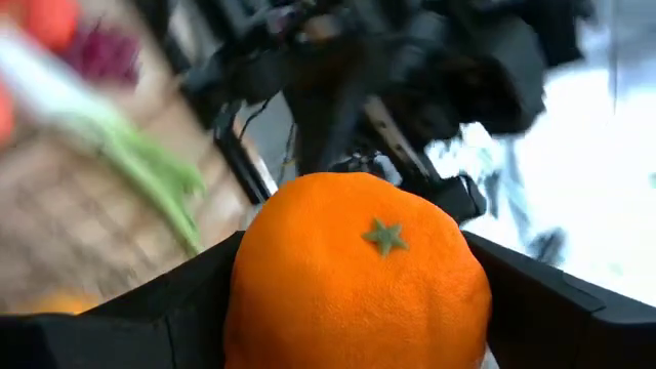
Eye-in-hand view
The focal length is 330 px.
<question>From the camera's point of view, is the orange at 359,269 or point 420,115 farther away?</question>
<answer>Point 420,115.</answer>
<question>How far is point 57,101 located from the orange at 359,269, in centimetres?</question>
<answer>About 34.1 centimetres.</answer>
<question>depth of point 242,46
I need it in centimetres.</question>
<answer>About 84.4 centimetres.</answer>
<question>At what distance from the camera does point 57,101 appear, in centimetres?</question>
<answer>About 29.1 centimetres.</answer>
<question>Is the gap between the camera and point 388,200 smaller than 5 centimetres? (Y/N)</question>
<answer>N.</answer>
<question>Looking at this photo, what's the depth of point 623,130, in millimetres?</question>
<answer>About 3062 millimetres.</answer>
